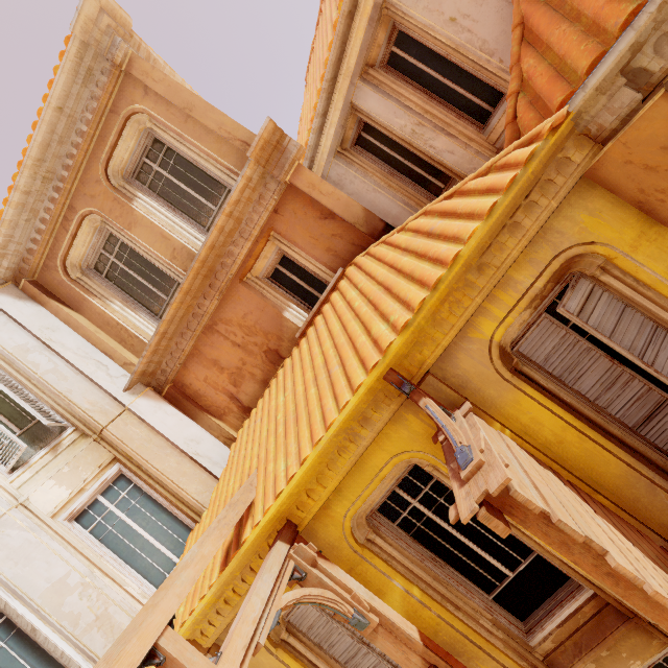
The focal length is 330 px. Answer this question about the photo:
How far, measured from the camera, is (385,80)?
6.52 m

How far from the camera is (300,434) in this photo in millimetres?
4148

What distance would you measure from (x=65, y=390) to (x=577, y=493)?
27.5 ft

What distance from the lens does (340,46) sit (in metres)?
6.29

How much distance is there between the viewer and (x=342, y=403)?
3.58 metres

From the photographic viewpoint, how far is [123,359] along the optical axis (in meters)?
6.98

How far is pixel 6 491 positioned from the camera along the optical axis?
5.62 metres

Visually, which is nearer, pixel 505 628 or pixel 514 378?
pixel 514 378

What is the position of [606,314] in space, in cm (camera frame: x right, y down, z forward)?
(301, -21, 368)

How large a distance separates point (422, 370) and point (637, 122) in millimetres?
2988

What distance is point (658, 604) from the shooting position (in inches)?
94.9

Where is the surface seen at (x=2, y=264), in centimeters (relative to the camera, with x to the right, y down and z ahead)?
(-703, -147, 709)

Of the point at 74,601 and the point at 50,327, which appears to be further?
the point at 50,327

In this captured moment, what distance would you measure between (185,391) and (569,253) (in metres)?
7.08

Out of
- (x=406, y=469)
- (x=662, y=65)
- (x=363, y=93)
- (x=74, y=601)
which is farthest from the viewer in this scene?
(x=363, y=93)

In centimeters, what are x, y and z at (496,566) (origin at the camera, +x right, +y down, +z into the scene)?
(222, 318, 457)

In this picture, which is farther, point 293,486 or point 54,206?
point 54,206

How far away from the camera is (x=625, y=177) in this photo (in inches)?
128

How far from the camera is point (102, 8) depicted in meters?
5.90

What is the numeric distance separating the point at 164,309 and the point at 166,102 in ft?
13.2

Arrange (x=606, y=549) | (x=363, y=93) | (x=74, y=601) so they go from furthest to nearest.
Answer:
(x=363, y=93) > (x=74, y=601) > (x=606, y=549)

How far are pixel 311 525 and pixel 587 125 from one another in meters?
5.48

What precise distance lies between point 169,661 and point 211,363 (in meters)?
4.94
